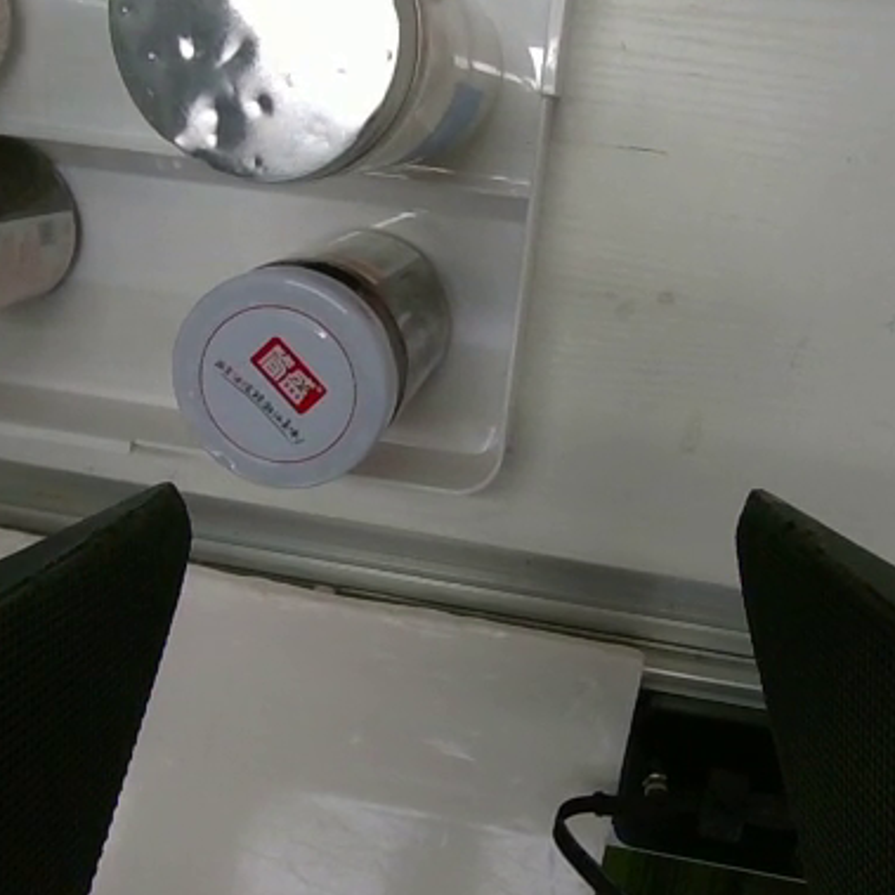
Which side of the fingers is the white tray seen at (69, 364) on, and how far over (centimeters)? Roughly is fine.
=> That's 16 centimeters left.
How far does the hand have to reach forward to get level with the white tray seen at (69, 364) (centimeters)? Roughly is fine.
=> 16 centimeters in the pointing direction.
